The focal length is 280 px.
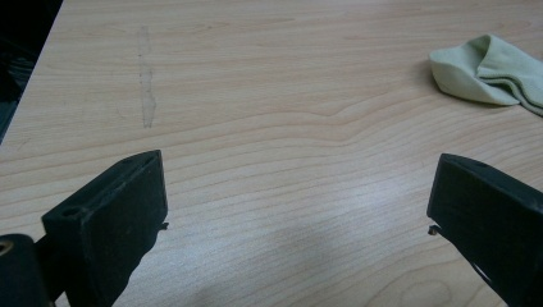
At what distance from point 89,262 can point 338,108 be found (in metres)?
0.182

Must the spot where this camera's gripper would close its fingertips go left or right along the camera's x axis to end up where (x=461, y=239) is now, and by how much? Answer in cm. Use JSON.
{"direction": "right", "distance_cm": 4.6}

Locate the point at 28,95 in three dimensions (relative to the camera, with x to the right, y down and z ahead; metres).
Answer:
(-0.175, -0.042, 0.199)

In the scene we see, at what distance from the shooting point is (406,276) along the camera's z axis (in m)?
0.124

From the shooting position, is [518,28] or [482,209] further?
[518,28]

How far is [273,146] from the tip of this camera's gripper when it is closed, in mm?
64

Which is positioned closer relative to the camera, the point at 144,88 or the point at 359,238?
the point at 359,238

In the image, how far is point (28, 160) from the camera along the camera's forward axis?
0.521ft

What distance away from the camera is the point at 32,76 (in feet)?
0.707

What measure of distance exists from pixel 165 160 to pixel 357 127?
127mm

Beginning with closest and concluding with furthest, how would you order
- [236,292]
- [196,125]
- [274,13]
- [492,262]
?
[492,262] < [236,292] < [196,125] < [274,13]

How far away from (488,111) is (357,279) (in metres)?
0.179

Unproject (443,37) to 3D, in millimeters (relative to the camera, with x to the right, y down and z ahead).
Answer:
(188, -127, 302)

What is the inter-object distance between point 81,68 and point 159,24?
100 millimetres

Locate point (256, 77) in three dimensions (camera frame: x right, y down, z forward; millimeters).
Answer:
(-12, -63, 230)

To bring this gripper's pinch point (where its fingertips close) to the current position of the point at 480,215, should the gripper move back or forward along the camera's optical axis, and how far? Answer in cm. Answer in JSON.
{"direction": "back", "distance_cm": 4.0}

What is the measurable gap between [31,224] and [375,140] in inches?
7.73

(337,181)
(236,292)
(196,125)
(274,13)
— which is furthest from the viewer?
(274,13)

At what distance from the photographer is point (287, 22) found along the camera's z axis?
1.027ft

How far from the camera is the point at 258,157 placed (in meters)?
0.168

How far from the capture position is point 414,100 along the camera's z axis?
21.7 centimetres

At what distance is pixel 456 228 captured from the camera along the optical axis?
0.082 meters

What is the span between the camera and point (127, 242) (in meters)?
0.069

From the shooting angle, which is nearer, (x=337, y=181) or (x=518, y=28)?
(x=337, y=181)

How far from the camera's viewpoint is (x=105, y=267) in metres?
0.061

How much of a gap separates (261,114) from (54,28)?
0.240m

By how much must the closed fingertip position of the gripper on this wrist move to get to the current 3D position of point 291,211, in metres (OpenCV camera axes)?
(0.001, 0.023, 0.031)
